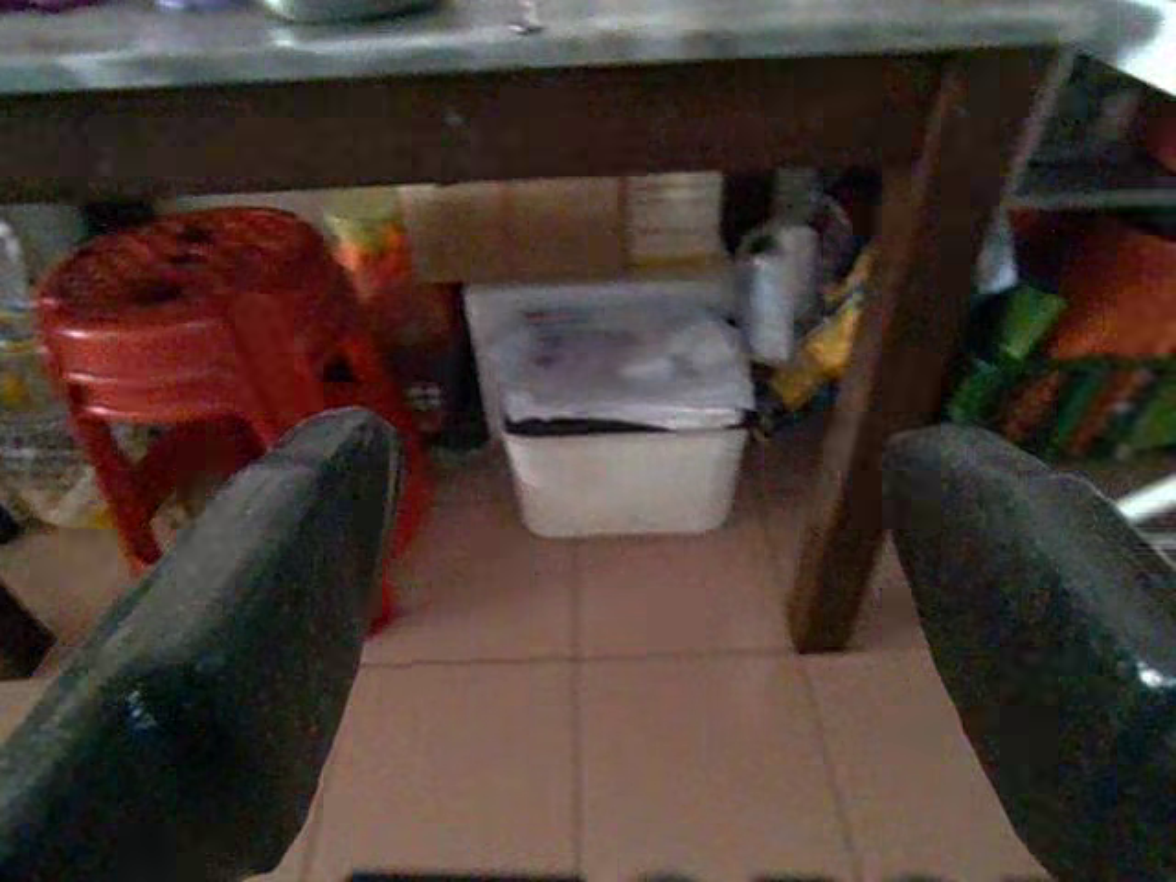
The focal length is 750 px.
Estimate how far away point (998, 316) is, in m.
0.949
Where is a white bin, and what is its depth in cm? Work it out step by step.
Pixel: (627, 482)
Edges: (516, 485), (736, 481)
Span in pixels = sqrt((736 - 516)**2 + (485 - 481)**2) = 220 px
Actual span ~ 29.3 cm
Depth = focal length * actual span / span in pixels = 750 * 29.3 / 220 = 99.9 cm
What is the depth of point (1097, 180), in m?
0.887
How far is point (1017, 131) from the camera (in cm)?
48.9
